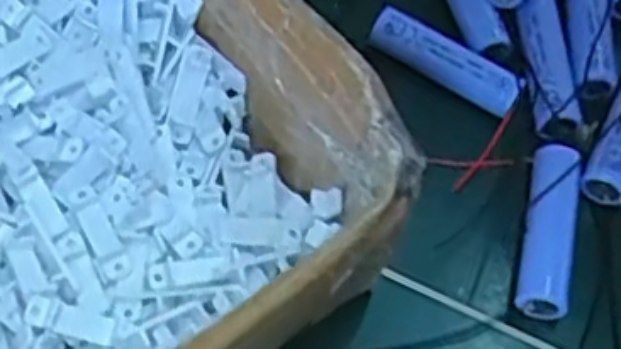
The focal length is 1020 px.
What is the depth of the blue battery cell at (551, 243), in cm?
37.5
